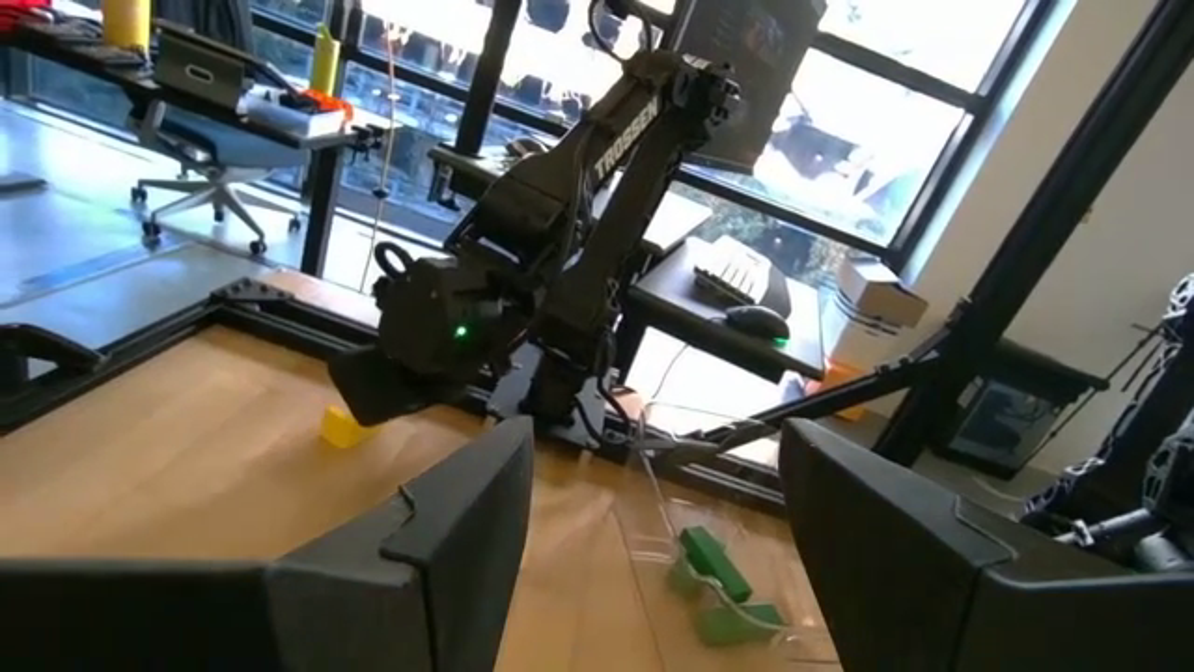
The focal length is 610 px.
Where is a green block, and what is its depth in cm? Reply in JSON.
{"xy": [711, 560], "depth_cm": 52.0}
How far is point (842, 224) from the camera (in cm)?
324.3
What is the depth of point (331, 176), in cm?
207.1
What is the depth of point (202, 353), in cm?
58.1
